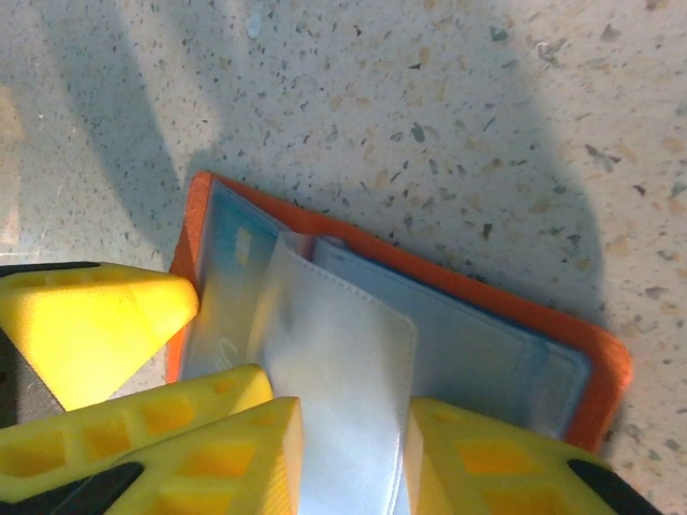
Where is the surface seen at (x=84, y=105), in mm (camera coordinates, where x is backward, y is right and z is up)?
(-215, -135, 81)

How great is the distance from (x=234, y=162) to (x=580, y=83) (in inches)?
4.18

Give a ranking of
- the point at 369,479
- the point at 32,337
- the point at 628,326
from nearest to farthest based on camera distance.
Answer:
1. the point at 628,326
2. the point at 369,479
3. the point at 32,337

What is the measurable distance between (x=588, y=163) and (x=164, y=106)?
0.156 m

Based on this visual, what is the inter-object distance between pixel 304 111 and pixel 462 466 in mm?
102

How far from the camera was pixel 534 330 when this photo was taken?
0.287 ft

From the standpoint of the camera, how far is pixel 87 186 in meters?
0.220

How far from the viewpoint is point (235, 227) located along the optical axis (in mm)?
143

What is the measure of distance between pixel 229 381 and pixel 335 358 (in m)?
0.027

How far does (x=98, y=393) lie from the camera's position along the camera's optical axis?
15.0 cm

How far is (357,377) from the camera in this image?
0.102 metres

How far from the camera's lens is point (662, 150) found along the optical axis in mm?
74

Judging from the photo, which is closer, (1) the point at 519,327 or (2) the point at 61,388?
(1) the point at 519,327

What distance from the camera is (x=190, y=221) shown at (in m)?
0.161

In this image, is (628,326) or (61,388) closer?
(628,326)

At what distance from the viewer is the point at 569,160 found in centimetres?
8.3

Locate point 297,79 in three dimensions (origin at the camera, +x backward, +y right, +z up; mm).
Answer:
(-125, -14, 55)
